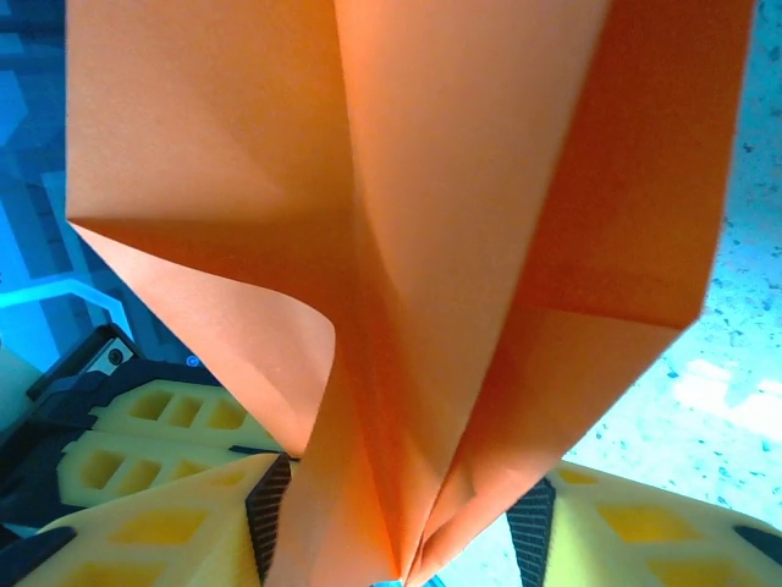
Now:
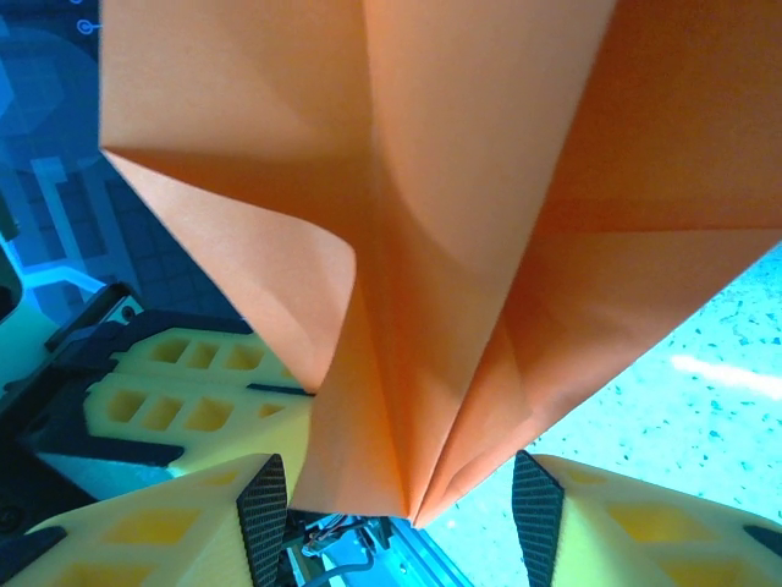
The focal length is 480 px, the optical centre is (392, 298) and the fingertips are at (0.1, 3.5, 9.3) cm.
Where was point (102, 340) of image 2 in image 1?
[82, 393]
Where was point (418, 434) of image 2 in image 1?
[405, 502]
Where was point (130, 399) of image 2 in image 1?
[106, 461]
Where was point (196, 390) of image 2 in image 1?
[175, 452]
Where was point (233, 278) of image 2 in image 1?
[210, 348]
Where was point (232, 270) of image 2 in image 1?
[208, 341]
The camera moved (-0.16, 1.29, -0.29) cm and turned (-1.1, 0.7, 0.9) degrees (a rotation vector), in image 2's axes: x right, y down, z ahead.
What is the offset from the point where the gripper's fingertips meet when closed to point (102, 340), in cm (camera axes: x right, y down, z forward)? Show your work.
Same point in image 1: (82, 393)
Lens distortion: small
With the camera's turn undone = (82, 393) rotated by (1.1, -0.7, -0.9) degrees = (76, 389)
Shift in y = 389 − 340 = 49 px
Pixels from centre = 389 − 298 = 91 px
Depth = (focal length × move down − pixels from centre × move ahead) / shift = (480 × 1.29 − 91 × (-0.29)) / 49 = (619.2 − (-26.39)) / 49 = 645.59 / 49 = 13.2 cm
Right of the camera = (x − centre x) × depth / focal length = (102 − 392) × 13.2 / 480 = -8.0 cm
Down from the camera = (y − centre y) × depth / focal length = (340 − 298) × 13.2 / 480 = 1.2 cm
From the fingertips = (right, down, depth) − fingertips = (-8.0, 1.2, 13.2) − (0.1, 3.5, 9.3) = (-8.1, -2.3, 3.9) cm
Between the fingers? no
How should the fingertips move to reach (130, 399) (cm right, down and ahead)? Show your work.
Same point in image 1: (106, 461)
Lens distortion: small
With the camera's turn undone = (106, 461) rotated by (1.1, -0.7, -0.9) degrees = (102, 456)
Shift in y = 456 − 399 = 57 px
Pixels from centre = 456 − 298 = 158 px
Depth = (focal length × move down − pixels from centre × move ahead) / shift = (480 × 1.29 − 158 × (-0.29)) / 57 = (619.2 − (-45.82)) / 57 = 665.02 / 57 = 11.7 cm
Right of the camera = (x − centre x) × depth / focal length = (130 − 392) × 11.7 / 480 = -6.4 cm
Down from the camera = (y − centre y) × depth / focal length = (399 − 298) × 11.7 / 480 = 2.5 cm
From the fingertips = (right, down, depth) − fingertips = (-6.4, 2.5, 11.7) − (0.1, 3.5, 9.3) = (-6.5, -1.0, 2.4) cm
Between the fingers? no
